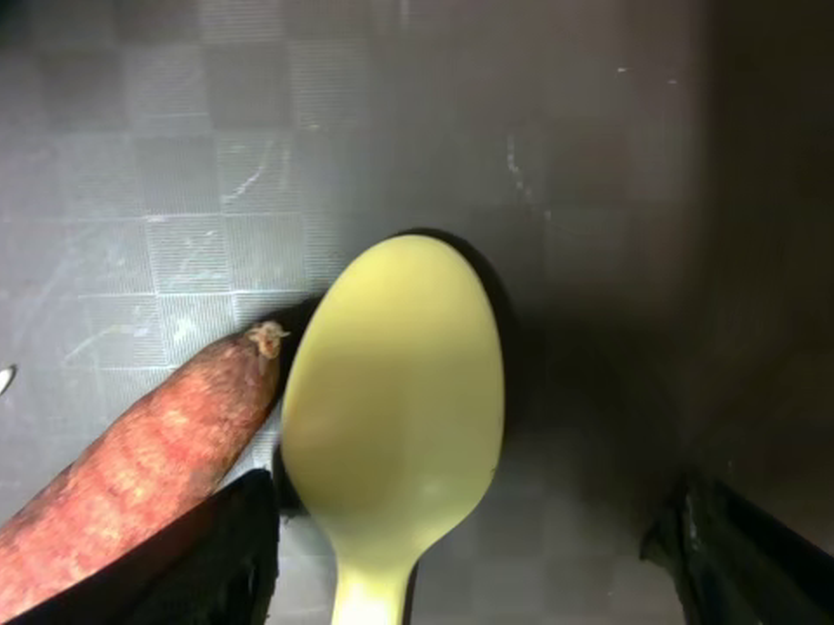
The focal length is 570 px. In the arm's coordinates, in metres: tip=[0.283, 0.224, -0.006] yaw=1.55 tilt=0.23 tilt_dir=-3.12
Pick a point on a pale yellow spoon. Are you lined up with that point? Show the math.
Pale yellow spoon: pixel (391, 401)
Going straight down, the gripper lands at: (461, 516)
Error right in the picture ≈ -0.010 m
Error up in the picture ≈ 0.024 m
Picture right, in the arm's axes = (cos(yaw), sin(yaw)) = (cos(1.55), sin(1.55)) = (0.021, 1.000)
Picture up, in the arm's axes = (-sin(yaw), cos(yaw)) = (-1.000, 0.021)
Move = error right × picture right + error up × picture up = -0.010 × (0.021, 1.000) + 0.024 × (-1.000, 0.021) = (-0.024, -0.009) m
New position = tip + move = (0.283, 0.224) + (-0.024, -0.009) = (0.259, 0.215) m
Distance to move = √((-0.024)² + (-0.009)²) = 0.026 m
Lined up (within 0.02 m)? 0.026 ≥ 0.02, so no
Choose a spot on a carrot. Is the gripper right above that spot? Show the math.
Carrot: pixel (152, 467)
Going straight down, the gripper lands at: (461, 516)
Error right in the picture ≈ -0.044 m
Error up in the picture ≈ 0.014 m
Picture right, in the arm's axes = (cos(yaw), sin(yaw)) = (cos(1.55), sin(1.55)) = (0.021, 1.000)
Picture up, in the arm's axes = (-sin(yaw), cos(yaw)) = (-1.000, 0.021)
Move = error right × picture right + error up × picture up = -0.044 × (0.021, 1.000) + 0.014 × (-1.000, 0.021) = (-0.015, -0.044) m
New position = tip + move = (0.283, 0.224) + (-0.015, -0.044) = (0.268, 0.180) m
Distance to move = √((-0.015)² + (-0.044)²) = 0.046 m
Lined up (within 0.02 m)? 0.046 ≥ 0.02, so no
